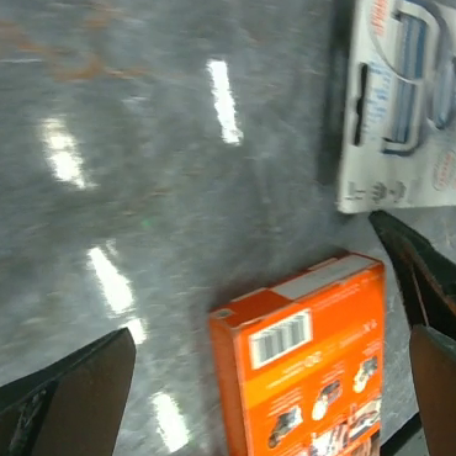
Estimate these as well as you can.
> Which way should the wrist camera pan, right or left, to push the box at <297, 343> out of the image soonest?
Left
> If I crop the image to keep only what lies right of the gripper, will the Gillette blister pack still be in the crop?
Yes
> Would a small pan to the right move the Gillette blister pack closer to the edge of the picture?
No
